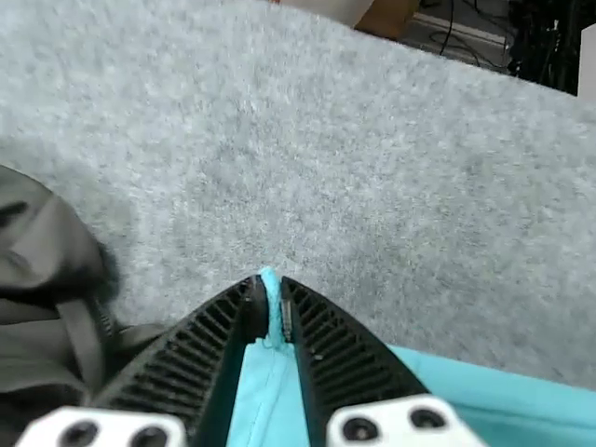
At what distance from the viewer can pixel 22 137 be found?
25.1 centimetres

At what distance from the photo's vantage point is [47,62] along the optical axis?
263 mm

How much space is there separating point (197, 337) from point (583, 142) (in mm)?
258

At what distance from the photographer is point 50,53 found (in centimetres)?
26.5

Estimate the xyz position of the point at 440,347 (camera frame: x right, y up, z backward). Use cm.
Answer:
(8.0, -6.8, -22.3)

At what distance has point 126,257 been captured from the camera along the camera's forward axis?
23.3 cm

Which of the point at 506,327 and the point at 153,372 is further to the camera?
the point at 506,327

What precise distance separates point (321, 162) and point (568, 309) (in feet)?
0.51

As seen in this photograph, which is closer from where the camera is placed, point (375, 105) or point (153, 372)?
point (153, 372)

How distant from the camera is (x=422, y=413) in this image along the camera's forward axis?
7.5 centimetres

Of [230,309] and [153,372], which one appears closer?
[153,372]

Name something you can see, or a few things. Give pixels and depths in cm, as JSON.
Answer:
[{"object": "dark garment", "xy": [47, 280], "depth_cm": 20.2}]

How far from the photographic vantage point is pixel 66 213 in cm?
22.0

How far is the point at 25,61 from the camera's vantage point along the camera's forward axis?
0.864ft

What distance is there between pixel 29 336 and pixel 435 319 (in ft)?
0.65

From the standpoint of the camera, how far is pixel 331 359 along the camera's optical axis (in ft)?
0.31

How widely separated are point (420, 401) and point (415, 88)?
0.724ft

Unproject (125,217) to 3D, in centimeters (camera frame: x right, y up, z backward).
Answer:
(-9.1, 0.0, -23.9)
